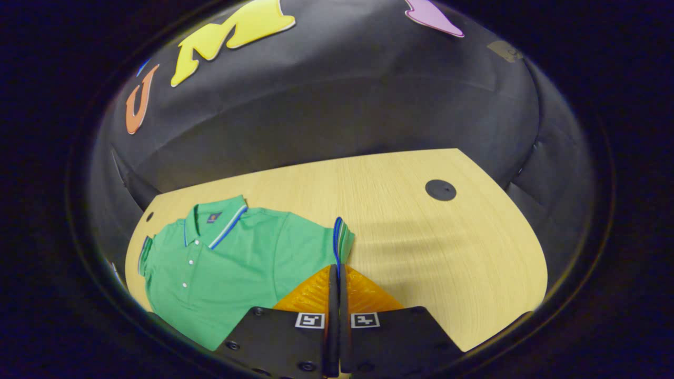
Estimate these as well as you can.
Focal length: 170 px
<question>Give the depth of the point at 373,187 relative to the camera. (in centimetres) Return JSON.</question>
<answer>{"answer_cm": 27}</answer>
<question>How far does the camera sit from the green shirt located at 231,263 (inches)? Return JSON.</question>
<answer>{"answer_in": 7}</answer>
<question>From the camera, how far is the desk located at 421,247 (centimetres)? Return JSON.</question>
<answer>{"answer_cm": 17}</answer>
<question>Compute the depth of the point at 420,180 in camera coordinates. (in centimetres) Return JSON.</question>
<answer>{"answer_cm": 26}</answer>
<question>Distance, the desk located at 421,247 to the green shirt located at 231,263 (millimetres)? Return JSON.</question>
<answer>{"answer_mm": 247}</answer>
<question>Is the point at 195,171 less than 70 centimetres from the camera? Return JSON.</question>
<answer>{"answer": true}</answer>
